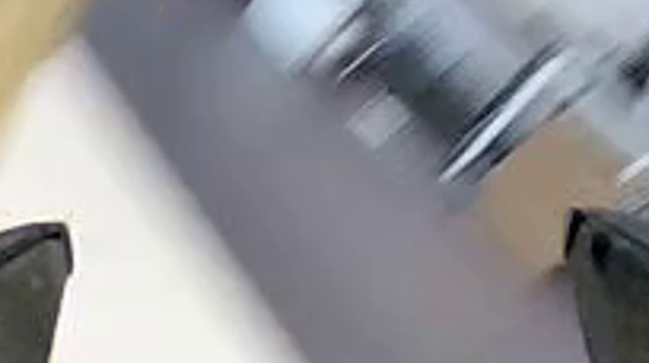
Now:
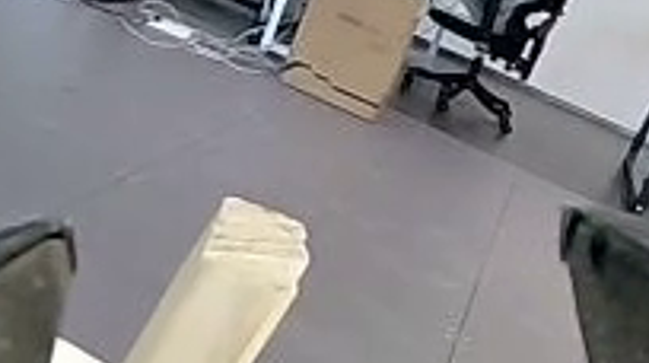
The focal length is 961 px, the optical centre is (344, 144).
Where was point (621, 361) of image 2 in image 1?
on the gripper
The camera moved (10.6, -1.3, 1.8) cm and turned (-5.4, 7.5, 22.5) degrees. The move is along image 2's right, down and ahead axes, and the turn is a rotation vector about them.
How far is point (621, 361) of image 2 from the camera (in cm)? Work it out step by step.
In image 1: it moves with the camera, so can't triangulate
Estimated depth ~ 8.4 cm
